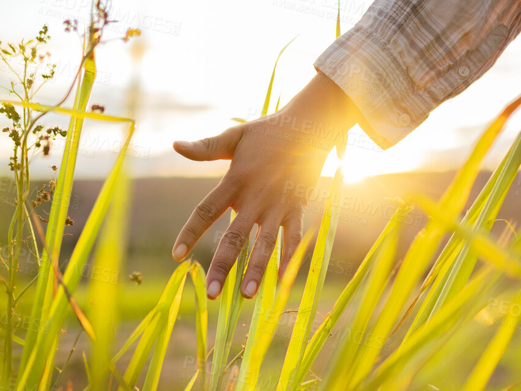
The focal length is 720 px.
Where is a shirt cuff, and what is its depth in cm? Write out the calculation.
Location: (375, 85)
Endpoints: (337, 37), (411, 132)
Apparent size = sqrt((411 - 337)**2 + (132 - 37)**2) = 120 px
Real size ~ 9.5 cm
Distance = focal length * real size / apparent size = 720 * 9.5 / 120 = 57.0 cm
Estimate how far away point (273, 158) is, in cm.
54.7
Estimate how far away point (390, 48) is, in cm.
56.3
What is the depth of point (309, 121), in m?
0.561
